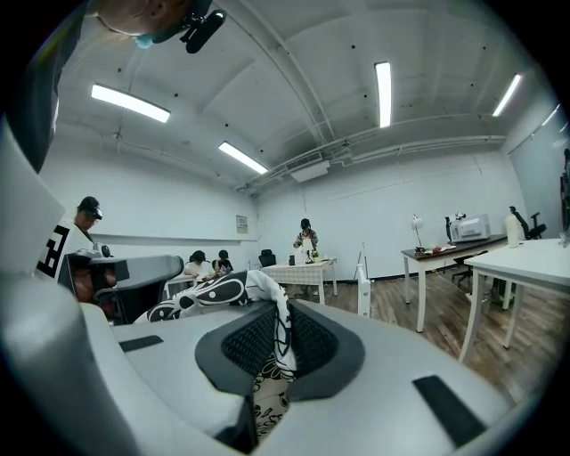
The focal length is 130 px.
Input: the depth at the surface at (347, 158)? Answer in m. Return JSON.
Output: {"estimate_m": 2.8}
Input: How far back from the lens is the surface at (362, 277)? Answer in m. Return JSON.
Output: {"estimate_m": 0.5}
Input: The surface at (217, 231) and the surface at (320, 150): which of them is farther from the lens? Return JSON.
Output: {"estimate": "surface at (217, 231)"}
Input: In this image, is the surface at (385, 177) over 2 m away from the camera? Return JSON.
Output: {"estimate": true}
